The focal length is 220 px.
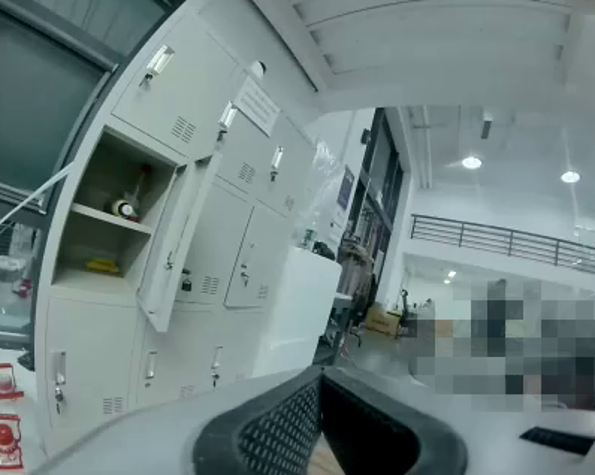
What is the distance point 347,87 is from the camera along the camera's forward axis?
1.740 m

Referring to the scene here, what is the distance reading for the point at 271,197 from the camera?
1.015 metres

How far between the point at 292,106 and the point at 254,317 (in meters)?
1.585

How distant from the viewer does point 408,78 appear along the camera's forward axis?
4.694ft

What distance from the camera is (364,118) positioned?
2784 millimetres

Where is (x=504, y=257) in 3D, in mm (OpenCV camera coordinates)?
(5408, 443, 4523)

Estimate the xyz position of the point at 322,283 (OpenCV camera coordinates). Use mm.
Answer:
(151, 282, 1363)

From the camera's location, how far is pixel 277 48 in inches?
56.88

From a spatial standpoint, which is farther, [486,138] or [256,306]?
[486,138]

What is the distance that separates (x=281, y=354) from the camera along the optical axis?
113.0 centimetres

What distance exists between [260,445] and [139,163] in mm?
1039

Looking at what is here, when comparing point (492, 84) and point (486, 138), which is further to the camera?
point (486, 138)

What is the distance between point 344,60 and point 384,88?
49.0cm

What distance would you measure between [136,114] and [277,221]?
2.303ft

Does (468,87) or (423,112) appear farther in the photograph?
(423,112)

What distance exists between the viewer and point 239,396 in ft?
0.241

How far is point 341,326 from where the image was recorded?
2.335 meters

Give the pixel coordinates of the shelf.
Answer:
[109, 220]

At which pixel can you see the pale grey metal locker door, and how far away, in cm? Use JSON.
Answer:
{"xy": [172, 248], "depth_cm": 49.6}
